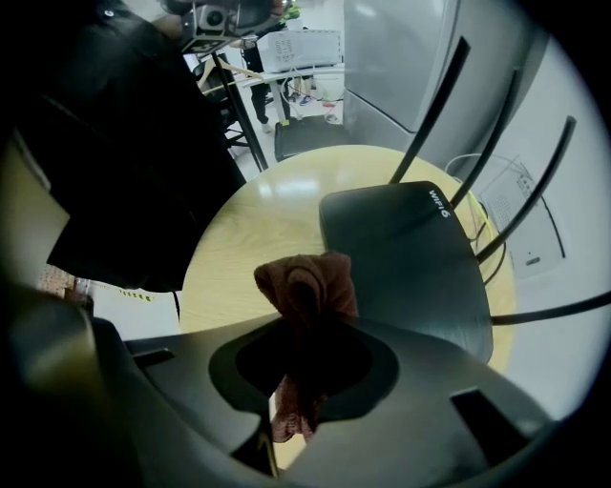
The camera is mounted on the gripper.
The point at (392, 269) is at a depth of 12.1cm.
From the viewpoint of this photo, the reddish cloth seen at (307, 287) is 9.0cm away.
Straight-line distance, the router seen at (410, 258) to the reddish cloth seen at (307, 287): 10.7cm.
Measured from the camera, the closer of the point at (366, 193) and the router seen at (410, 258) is the router seen at (410, 258).
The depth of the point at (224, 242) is 19.9cm.
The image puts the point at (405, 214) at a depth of 13.9cm.
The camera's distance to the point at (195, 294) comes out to 17.3cm.
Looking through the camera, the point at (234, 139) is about 138.8cm away.
